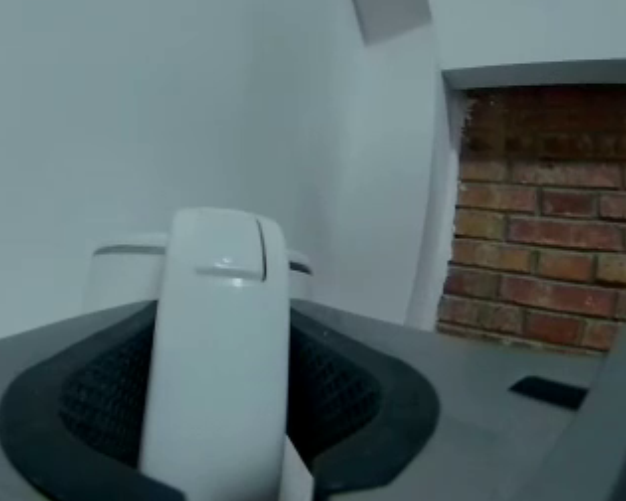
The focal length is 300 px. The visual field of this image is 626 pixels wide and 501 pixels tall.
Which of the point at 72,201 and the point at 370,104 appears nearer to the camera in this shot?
the point at 72,201

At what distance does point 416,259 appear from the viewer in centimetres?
47.7

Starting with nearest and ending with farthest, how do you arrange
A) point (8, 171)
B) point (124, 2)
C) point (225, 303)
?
point (225, 303) → point (8, 171) → point (124, 2)

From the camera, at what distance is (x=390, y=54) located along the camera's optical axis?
0.500 meters

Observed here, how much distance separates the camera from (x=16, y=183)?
0.128m

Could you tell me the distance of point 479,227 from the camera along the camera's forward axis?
60.1 centimetres

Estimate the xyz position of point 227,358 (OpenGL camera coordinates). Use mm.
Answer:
(-20, -28, -76)

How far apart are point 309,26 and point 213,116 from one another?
237 mm

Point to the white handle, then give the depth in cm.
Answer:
[219, 315], 7.6 cm

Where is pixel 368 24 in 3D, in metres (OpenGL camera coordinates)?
(0.138, 0.419, -0.494)

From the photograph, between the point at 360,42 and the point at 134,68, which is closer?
the point at 134,68

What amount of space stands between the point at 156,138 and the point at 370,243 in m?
0.379

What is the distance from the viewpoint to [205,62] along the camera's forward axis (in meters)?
0.229

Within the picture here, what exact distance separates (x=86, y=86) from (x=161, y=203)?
0.384 ft

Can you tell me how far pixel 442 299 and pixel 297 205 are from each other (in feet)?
1.247

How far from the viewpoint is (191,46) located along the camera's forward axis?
210 mm

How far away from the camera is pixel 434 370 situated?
6.5 centimetres

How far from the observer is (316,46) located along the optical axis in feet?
1.261
